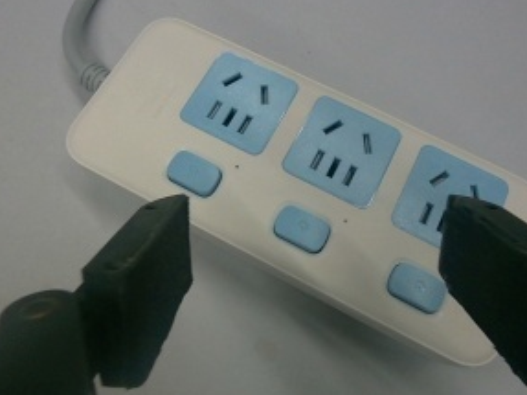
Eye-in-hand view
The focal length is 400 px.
Q1. For a two-finger grasp, how wide is the blue button at pixel (302, 228)?
A1. 1.2 centimeters

Q2. What is the real-world size of the blue switch at pixel (414, 285) at its longest?
A2. 1.8 centimeters

Q3. will need to grip the blue switch at pixel (414, 285), how wide is it
A3. 1.2 centimeters

Q4. The blue button at pixel (302, 228): how long?
1: 3.6 centimeters 2: 7.5 centimeters 3: 1.8 centimeters
A4. 3

Q5. need distance the blue switch at pixel (414, 285) to the power strip at pixel (316, 182)
1: 4.6 centimeters 2: 7.2 centimeters 3: 3.0 centimeters 4: 11.1 centimeters
A5. 1

